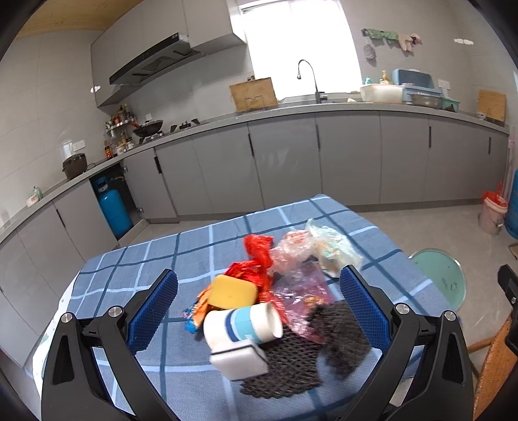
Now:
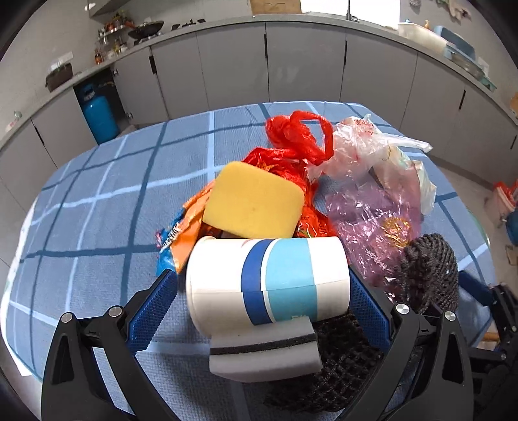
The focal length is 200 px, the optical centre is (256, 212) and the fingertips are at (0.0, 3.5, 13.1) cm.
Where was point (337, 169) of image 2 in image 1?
[280, 268]
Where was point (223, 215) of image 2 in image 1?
[216, 301]
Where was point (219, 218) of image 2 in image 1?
[215, 302]
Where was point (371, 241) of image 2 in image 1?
[298, 308]
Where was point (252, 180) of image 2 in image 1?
[228, 283]
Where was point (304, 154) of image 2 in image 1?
[261, 262]
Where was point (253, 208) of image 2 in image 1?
[230, 296]
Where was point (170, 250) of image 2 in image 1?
[192, 317]
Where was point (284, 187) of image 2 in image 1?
[245, 284]
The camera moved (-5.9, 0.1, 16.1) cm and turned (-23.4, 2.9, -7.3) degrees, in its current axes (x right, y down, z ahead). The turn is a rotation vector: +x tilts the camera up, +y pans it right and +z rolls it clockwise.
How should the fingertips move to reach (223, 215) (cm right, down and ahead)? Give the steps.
Same point in image 1: (216, 301)
Lens distortion: too large to triangulate
Depth ~ 14.0 cm
Right of the camera = (x - centre x) * depth / focal length = (223 - 256) * 14.0 / 200 = -2.3 cm
Down from the camera = (y - centre y) * depth / focal length = (215 - 212) * 14.0 / 200 = 0.2 cm
Offset = (right, down, depth) - fingertips = (-2.3, 0.2, 14.0) - (0.0, 3.5, 13.1) = (-2.3, -3.3, 0.9) cm
Between the fingers? no
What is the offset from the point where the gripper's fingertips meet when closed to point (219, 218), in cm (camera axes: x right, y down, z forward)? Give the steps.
Same point in image 1: (215, 302)
Lens distortion: too large to triangulate
Depth ~ 13.9 cm
Right of the camera = (x - centre x) * depth / focal length = (219 - 256) * 13.9 / 200 = -2.6 cm
Down from the camera = (y - centre y) * depth / focal length = (218 - 212) * 13.9 / 200 = 0.4 cm
Offset = (right, down, depth) - fingertips = (-2.6, 0.4, 13.9) - (0.0, 3.5, 13.1) = (-2.6, -3.1, 0.8) cm
Between the fingers? no
